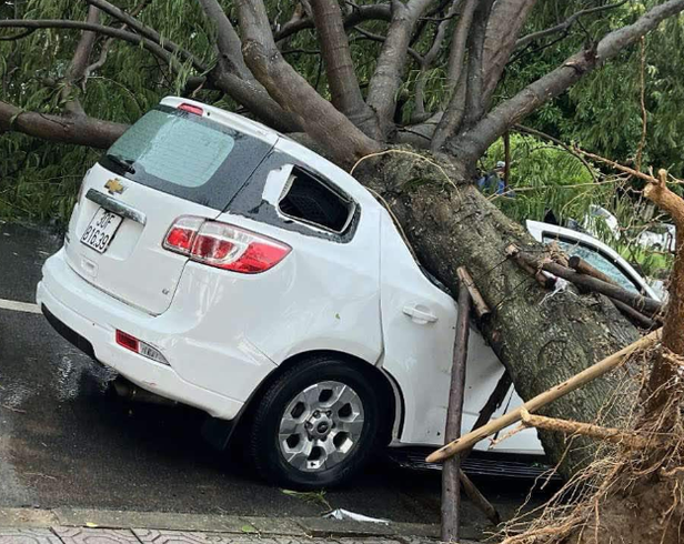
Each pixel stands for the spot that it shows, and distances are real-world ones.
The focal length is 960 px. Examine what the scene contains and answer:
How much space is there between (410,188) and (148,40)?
9.77 ft

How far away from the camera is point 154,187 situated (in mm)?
4856

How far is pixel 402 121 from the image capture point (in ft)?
24.9

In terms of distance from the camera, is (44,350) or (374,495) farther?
(44,350)

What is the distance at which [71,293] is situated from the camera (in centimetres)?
499

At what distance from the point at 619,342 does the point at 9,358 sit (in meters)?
3.81

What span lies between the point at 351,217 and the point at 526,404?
2.10 metres

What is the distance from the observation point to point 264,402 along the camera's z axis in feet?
15.7

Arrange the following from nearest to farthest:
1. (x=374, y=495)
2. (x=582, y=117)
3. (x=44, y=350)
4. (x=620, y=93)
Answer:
(x=374, y=495) < (x=44, y=350) < (x=620, y=93) < (x=582, y=117)

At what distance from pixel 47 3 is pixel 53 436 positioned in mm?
4602

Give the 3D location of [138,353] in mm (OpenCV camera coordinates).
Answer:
(-989, 396, 4651)

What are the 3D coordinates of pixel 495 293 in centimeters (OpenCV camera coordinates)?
(81, 11, 502)

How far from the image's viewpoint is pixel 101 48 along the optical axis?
8.83 m

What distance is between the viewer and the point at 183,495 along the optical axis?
475 centimetres

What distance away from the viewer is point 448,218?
5409 mm

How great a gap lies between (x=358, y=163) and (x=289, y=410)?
1.68 metres

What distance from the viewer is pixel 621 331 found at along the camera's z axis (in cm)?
461

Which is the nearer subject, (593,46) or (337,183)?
(337,183)

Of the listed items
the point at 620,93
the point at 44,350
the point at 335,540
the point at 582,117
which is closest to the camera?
the point at 335,540

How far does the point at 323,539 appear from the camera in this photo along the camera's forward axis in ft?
15.0

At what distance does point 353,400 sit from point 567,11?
19.6ft

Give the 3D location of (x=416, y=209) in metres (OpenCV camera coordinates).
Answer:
(0.43, -0.36, 5.53)

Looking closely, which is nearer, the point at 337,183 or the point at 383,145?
the point at 337,183
